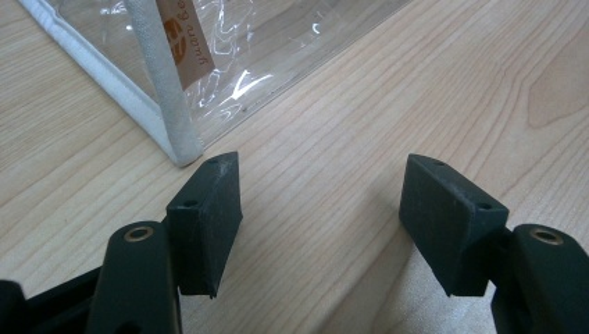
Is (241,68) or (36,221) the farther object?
(241,68)

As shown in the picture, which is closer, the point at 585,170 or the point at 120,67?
the point at 585,170

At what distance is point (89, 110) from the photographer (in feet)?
0.42

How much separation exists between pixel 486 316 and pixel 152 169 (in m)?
0.12

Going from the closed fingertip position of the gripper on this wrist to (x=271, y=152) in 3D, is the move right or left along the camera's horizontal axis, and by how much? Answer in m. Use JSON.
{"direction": "left", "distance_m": 0.019}

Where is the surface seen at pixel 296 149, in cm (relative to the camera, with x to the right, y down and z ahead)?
(0.1, -0.7, 12.0)

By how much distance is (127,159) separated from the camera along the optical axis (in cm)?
11.7

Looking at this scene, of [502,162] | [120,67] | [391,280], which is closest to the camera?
[391,280]

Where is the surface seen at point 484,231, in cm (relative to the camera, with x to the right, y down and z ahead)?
(3.9, 1.3, 6.1)

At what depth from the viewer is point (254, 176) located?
0.374 ft

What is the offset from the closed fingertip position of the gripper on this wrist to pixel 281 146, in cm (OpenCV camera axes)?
(-1.5, -1.6, 0.7)

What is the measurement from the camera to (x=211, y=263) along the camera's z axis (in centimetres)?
6.9

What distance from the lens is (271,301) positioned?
93 millimetres

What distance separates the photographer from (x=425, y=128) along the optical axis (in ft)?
0.41

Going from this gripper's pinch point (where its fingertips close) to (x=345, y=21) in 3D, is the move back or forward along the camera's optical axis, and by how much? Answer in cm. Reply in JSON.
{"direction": "forward", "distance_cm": 4.5}

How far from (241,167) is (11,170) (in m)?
0.09

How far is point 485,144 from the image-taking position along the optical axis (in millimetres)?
122

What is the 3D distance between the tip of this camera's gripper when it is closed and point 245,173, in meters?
0.03

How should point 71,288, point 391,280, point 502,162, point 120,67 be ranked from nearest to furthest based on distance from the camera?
point 71,288, point 391,280, point 502,162, point 120,67

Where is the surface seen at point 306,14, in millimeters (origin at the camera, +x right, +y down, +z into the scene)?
(6, -81, 160)

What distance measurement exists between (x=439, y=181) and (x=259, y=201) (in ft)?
0.20

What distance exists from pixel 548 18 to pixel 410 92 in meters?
0.10

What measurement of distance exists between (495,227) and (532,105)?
0.10m

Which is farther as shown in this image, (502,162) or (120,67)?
(120,67)

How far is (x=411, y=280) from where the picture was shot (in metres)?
0.10

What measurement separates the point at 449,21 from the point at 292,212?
0.14m

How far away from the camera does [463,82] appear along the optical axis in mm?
138
